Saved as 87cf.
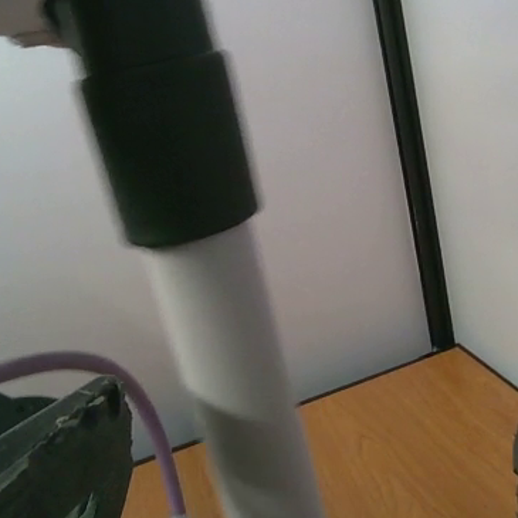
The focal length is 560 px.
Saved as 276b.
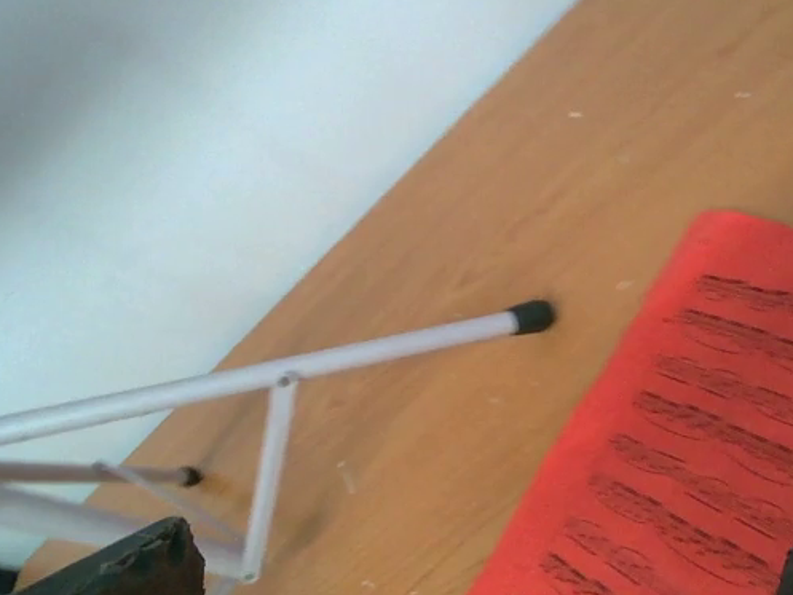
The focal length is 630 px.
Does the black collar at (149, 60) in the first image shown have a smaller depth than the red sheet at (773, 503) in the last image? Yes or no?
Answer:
Yes
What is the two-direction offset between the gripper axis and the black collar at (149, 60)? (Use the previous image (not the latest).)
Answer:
2.6cm left and 5.5cm up
